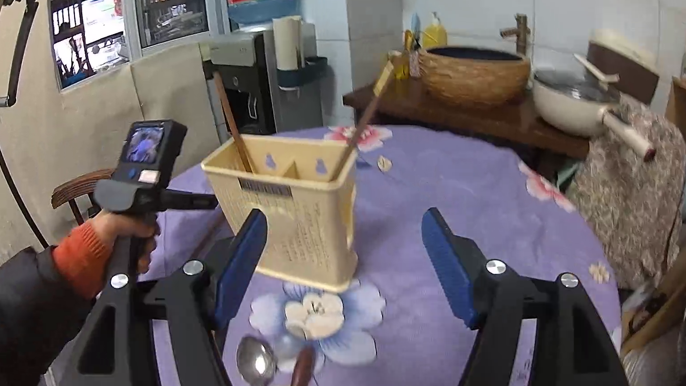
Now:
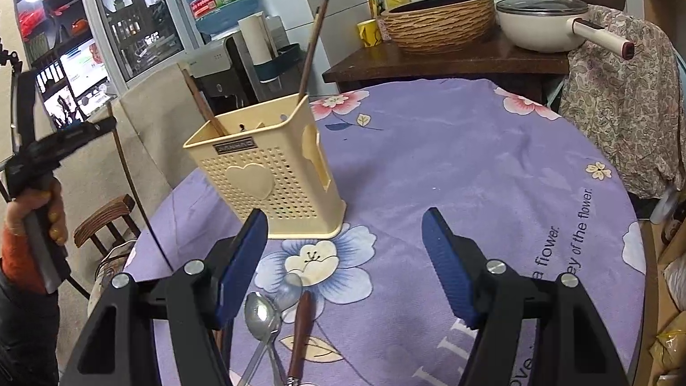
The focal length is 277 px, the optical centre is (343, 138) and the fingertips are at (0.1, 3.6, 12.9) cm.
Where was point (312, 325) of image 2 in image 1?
[309, 379]
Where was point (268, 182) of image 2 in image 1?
[291, 229]
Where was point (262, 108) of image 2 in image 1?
[298, 147]
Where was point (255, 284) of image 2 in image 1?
[251, 324]
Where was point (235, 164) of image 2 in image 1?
[259, 203]
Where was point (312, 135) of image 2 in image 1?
[349, 194]
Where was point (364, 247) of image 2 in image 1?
[372, 310]
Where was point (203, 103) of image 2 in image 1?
[228, 112]
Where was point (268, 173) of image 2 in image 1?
[294, 222]
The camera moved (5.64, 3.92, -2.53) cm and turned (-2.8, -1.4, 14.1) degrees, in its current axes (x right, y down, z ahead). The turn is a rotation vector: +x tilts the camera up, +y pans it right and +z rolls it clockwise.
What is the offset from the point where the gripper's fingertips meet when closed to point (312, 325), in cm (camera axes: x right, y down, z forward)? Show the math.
In image 1: (309, 379)
Lens distortion: too large to triangulate
Depth by eye ≈ 21.6 cm
Right of the camera ≈ -2.9 cm
Down from the camera ≈ 17.5 cm
Offset = (right, down, depth) - fingertips = (-2.9, 17.5, 21.6) - (0.1, 3.6, 12.9) = (-3.0, 13.9, 8.7) cm
Between the fingers? no
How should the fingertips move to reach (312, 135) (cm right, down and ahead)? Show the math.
In image 1: (349, 194)
Lens distortion: small
Without the rotation = (349, 194) rotated by (2.8, 1.4, -14.1) degrees = (367, 176)
Parallax in x = 367 - 312 = 55 px
Pixels from centre = 367 - 343 = 24 px
Depth = (focal length * move right - pixels from centre * move ahead) / parallax = (277 * 5.64 - 24 * (-2.53)) / 55 = (1562.28 - (-60.72)) / 55 = 1623 / 55 = 29.5 cm
Right of the camera = (x - centre x) * depth / focal length = (312 - 343) * 29.5 / 277 = -3.3 cm
Down from the camera = (y - centre y) * depth / focal length = (135 - 138) * 29.5 / 277 = -0.3 cm
Offset = (right, down, depth) - fingertips = (-3.3, -0.3, 29.5) - (0.1, 3.6, 12.9) = (-3.4, -3.9, 16.6) cm
Between the fingers? no
